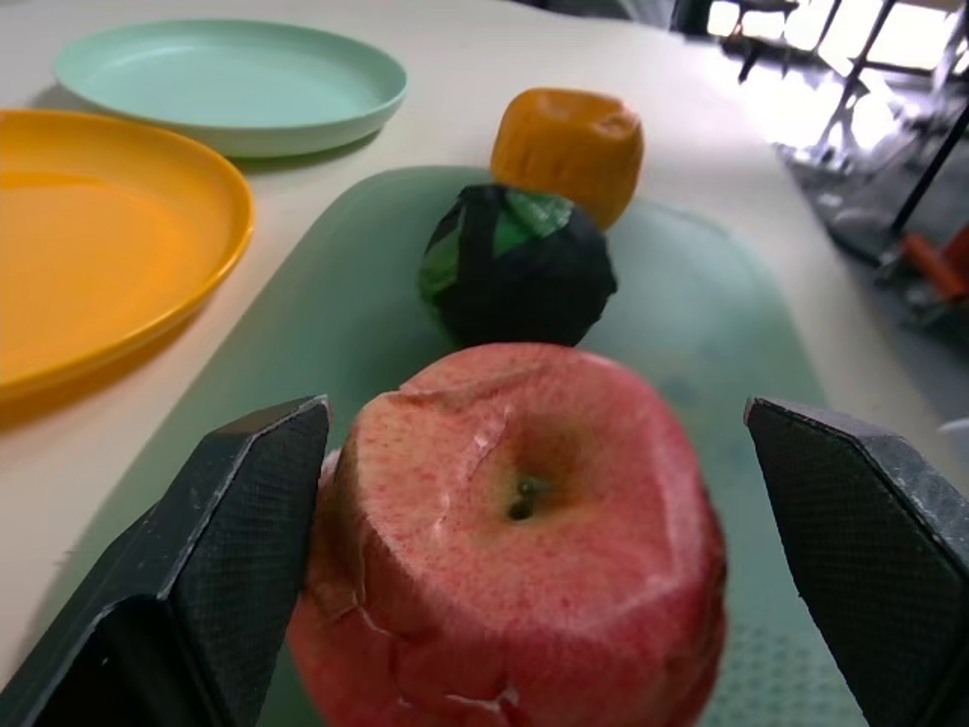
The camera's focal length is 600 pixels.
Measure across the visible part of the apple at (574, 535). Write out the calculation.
True size ≈ 6.0 cm
Edges: (314, 535), (721, 535)
Size in pixels = 721 − 314 = 407 px
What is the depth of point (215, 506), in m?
0.063
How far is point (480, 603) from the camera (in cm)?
7.4
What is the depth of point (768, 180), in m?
0.388
